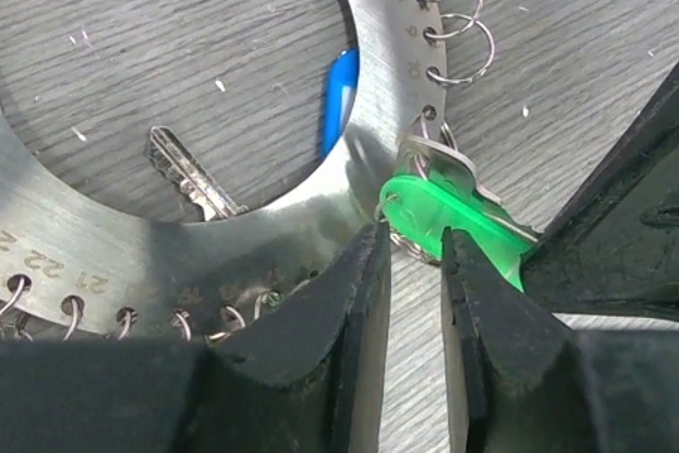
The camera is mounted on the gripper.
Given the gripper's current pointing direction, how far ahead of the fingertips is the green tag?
0.2 in forward.
